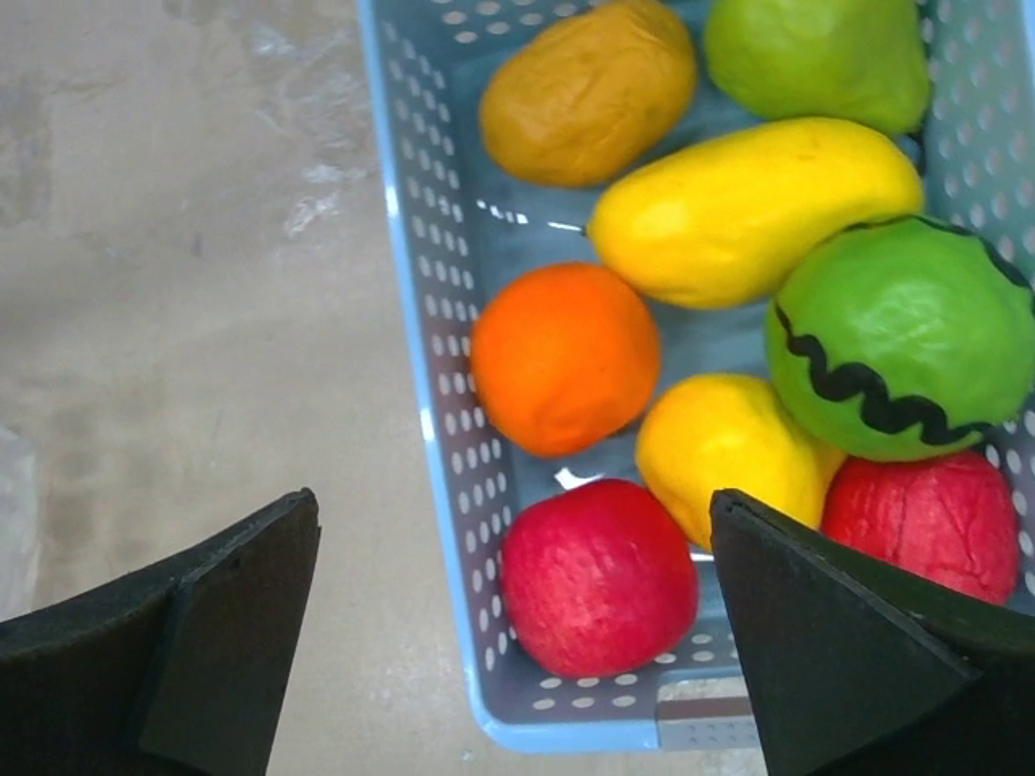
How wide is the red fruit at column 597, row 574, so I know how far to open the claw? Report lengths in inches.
2.9 inches.
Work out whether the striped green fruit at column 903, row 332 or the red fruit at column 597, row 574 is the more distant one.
The red fruit.
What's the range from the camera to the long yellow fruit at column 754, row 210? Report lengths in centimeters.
24.9 centimeters.
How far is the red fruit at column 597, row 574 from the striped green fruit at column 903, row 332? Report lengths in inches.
4.9 inches.
